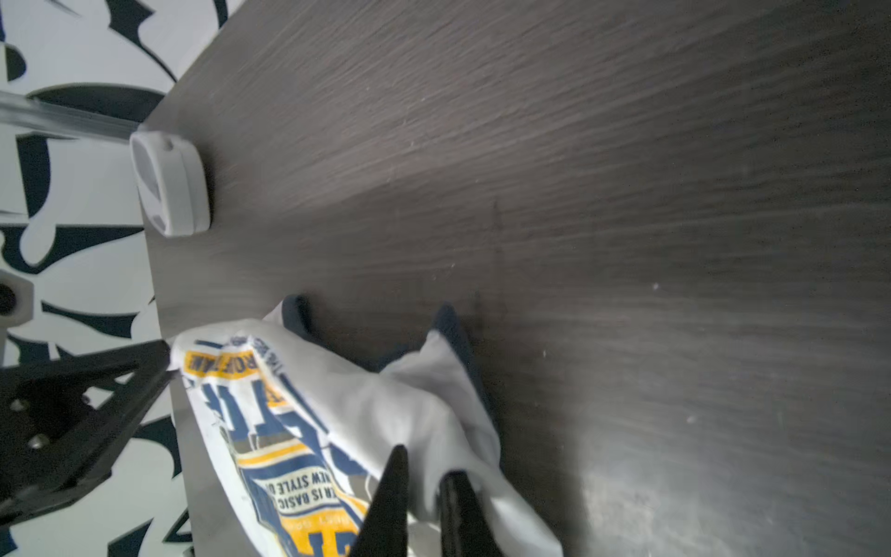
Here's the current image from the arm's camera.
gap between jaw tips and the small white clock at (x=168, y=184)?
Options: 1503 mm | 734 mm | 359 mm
359 mm
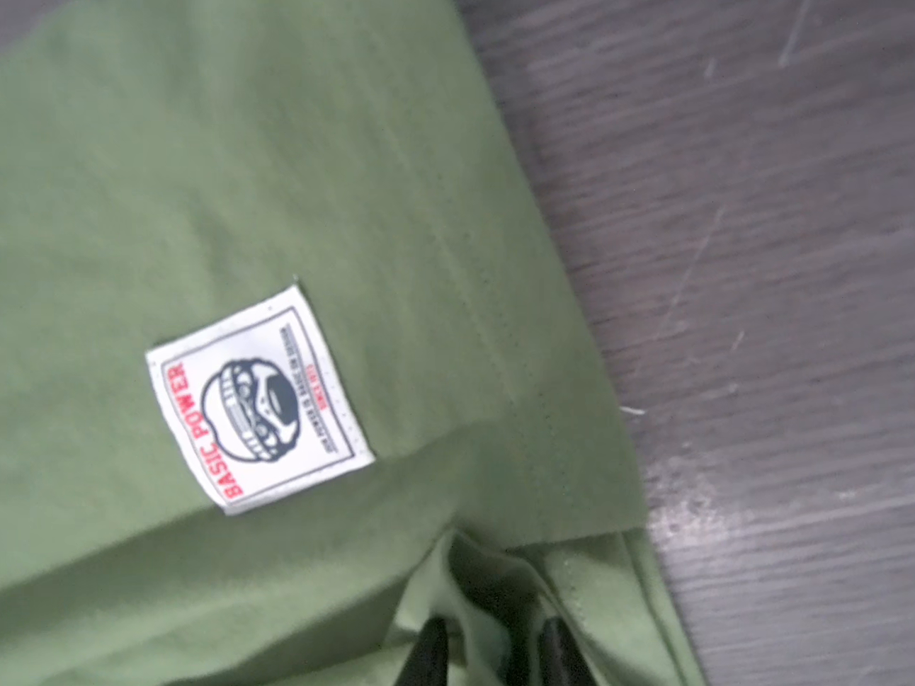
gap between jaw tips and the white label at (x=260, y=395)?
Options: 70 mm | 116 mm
70 mm
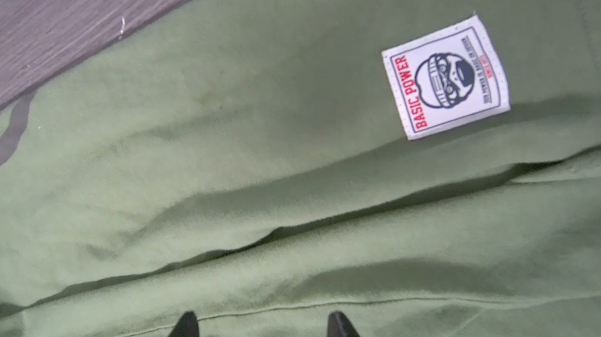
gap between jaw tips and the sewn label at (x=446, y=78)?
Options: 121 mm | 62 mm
121 mm
